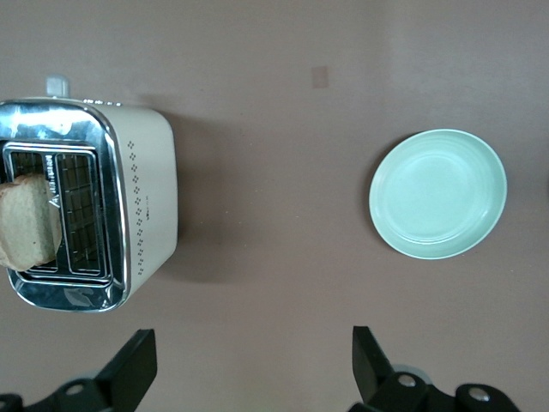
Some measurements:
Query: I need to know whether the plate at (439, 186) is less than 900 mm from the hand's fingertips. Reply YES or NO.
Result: YES
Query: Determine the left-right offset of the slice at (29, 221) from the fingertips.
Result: 264 mm to the left
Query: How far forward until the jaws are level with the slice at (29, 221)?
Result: 202 mm
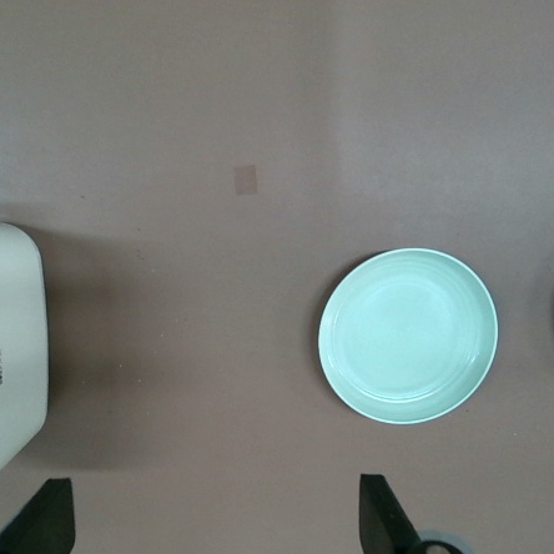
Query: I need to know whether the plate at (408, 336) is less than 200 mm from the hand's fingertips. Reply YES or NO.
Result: NO
